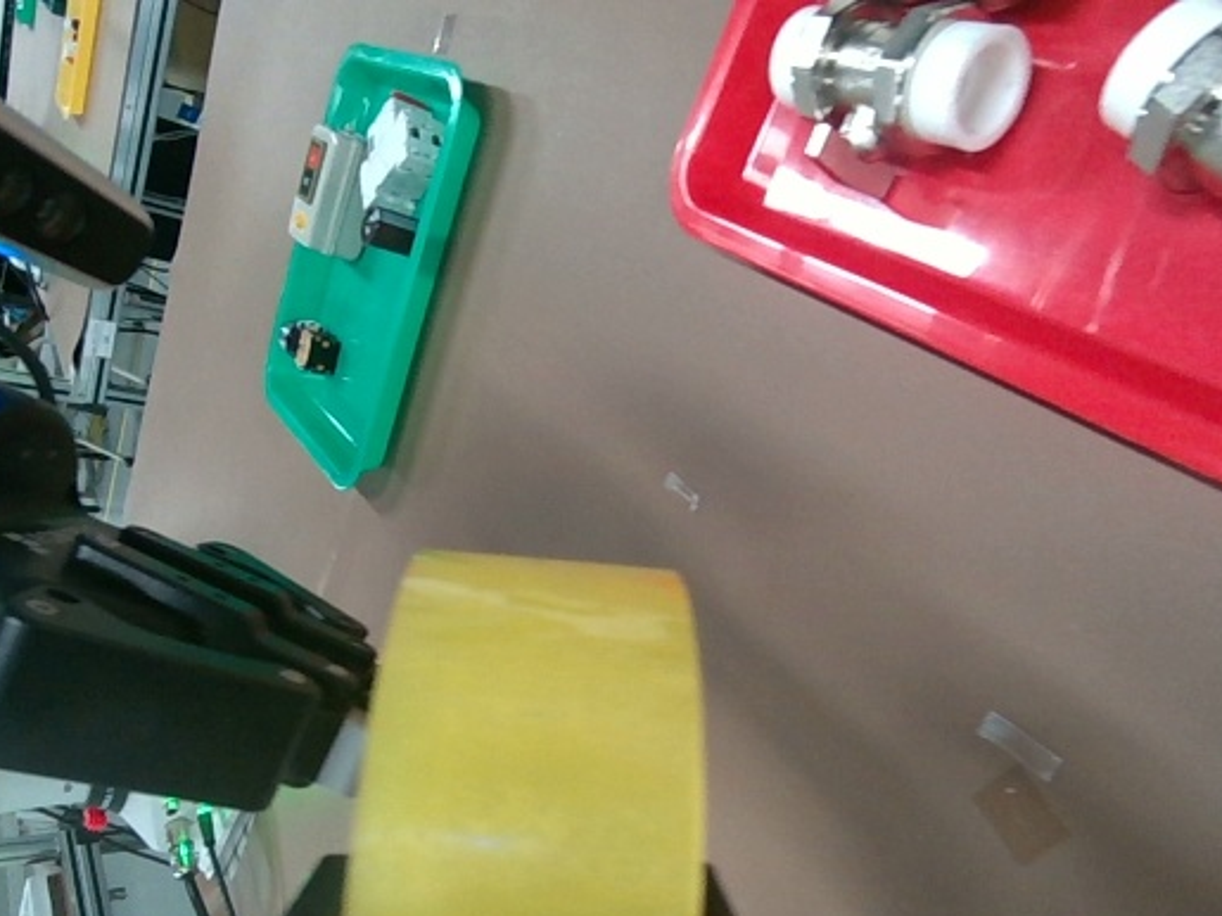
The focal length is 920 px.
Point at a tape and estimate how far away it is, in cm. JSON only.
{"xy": [525, 864], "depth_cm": 12.6}
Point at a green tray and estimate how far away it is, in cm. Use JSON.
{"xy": [373, 297], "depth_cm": 77.1}
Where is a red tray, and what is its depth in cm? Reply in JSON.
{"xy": [1033, 259], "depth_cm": 33.6}
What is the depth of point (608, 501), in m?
0.53
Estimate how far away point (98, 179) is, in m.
0.21
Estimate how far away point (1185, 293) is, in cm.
29.5
